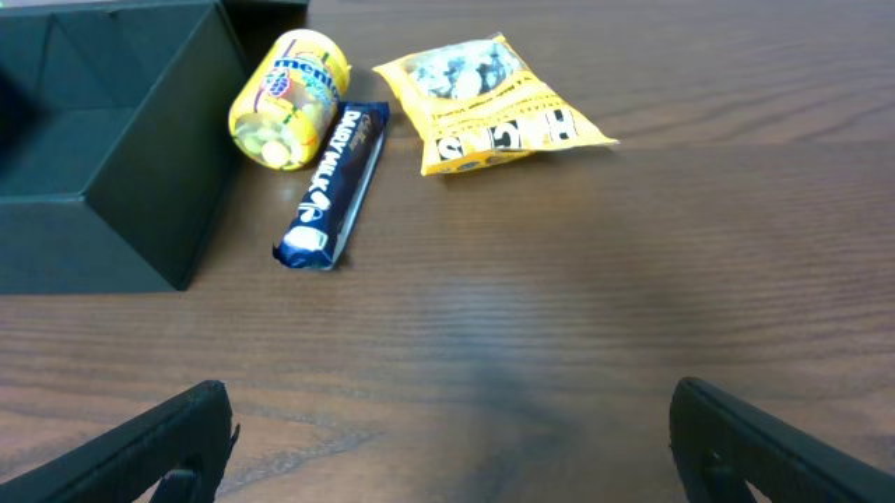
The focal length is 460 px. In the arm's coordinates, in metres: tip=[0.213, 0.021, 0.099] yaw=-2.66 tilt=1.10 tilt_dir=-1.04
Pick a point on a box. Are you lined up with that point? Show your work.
Box: at (126, 71)
Where the gripper would land, going straight down: below the picture
Offset right in the picture ≈ -0.249 m
Offset up in the picture ≈ 0.281 m
Picture right, in the arm's axes = (cos(yaw), sin(yaw)) = (cos(-2.66), sin(-2.66)) = (-0.886, -0.463)
Picture up, in the arm's axes = (-sin(yaw), cos(yaw)) = (0.463, -0.886)
Move = offset right × picture right + offset up × picture up = -0.249 × (-0.886, -0.463) + 0.281 × (0.463, -0.886) = (0.351, -0.134) m
Goal = tip + move = (0.213, 0.021) + (0.351, -0.134) = (0.564, -0.113) m
Distance to move = √(0.351² + (-0.134)²) = 0.376 m
Lined up (within 0.02 m)? 0.376 ≥ 0.02, so no
